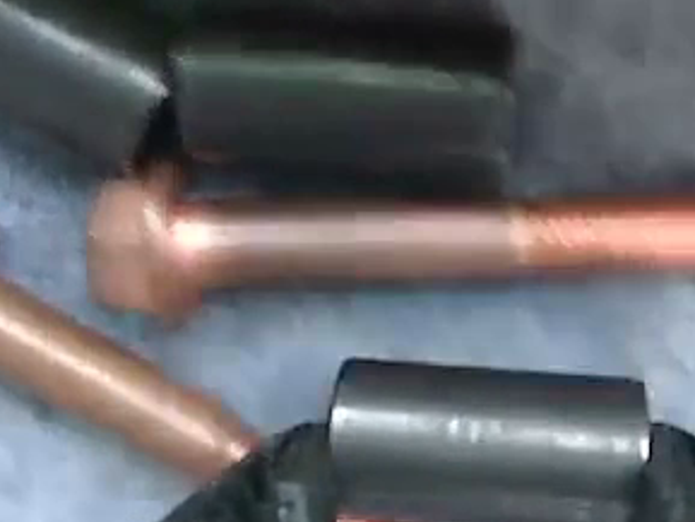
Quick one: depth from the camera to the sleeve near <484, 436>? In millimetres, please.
112 mm
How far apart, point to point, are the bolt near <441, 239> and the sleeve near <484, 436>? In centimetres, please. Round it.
2 cm
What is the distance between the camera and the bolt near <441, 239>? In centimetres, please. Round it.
12 cm
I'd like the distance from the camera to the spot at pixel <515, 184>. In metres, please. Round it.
0.13 m
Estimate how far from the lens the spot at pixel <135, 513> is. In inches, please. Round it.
6 in
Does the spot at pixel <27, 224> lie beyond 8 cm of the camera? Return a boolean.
true
